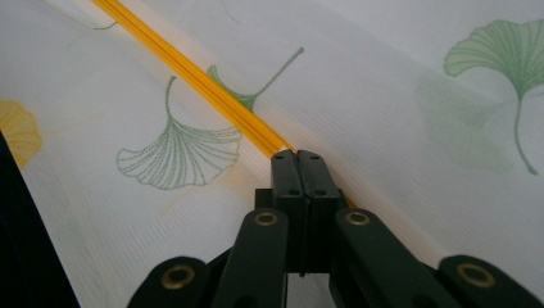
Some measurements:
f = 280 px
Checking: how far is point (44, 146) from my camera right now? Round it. 0.17 m.
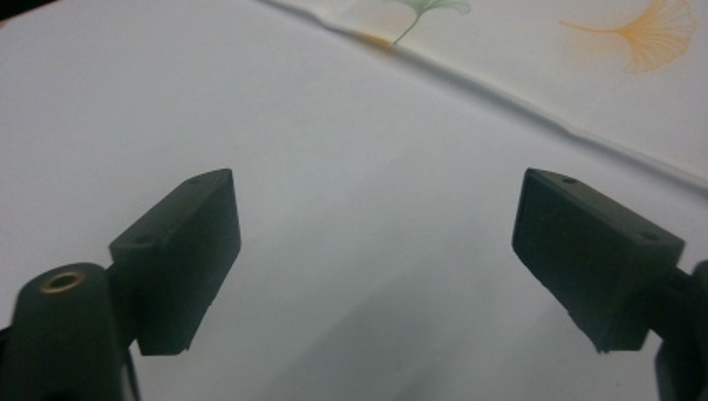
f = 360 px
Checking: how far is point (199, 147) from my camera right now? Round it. 0.19 m.
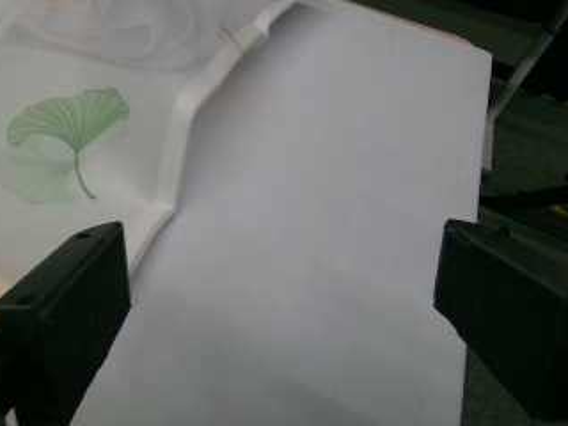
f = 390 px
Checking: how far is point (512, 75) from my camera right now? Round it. 1.70 m.
